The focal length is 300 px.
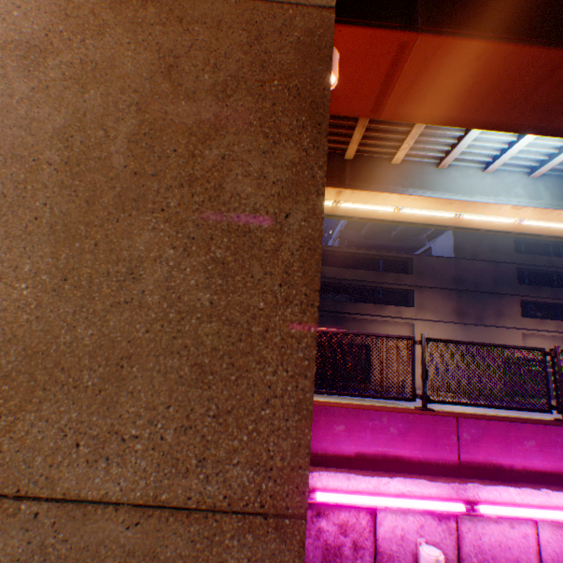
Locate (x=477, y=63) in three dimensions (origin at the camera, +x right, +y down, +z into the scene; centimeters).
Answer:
(396, -439, 602)

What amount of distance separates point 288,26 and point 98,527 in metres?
1.47

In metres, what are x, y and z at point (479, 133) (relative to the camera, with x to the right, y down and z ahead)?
(6.51, -4.85, 9.81)

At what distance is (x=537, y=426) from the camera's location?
478 cm

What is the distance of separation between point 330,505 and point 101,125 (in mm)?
5253

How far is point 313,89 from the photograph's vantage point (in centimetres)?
93

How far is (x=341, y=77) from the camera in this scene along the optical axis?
21.5 ft

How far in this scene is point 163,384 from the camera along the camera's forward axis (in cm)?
71

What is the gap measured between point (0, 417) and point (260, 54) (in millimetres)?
1212

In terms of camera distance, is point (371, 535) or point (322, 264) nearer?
point (371, 535)

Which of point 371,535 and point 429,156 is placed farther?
point 429,156

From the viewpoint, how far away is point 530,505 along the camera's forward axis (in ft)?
14.2

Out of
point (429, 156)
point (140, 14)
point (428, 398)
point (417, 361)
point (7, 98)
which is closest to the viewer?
point (7, 98)

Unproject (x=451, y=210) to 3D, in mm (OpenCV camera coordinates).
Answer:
(6670, -2779, 11713)

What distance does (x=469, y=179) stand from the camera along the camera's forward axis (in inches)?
439

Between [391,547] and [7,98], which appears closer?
[7,98]

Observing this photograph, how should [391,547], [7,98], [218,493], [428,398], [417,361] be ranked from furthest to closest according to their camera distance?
[417,361] → [428,398] → [391,547] → [7,98] → [218,493]

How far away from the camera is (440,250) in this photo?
29956mm

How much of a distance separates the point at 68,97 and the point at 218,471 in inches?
43.7

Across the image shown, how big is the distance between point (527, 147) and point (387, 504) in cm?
1198

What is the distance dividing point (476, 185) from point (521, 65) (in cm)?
574

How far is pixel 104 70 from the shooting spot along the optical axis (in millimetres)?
913

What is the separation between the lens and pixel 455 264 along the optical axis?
27426 millimetres
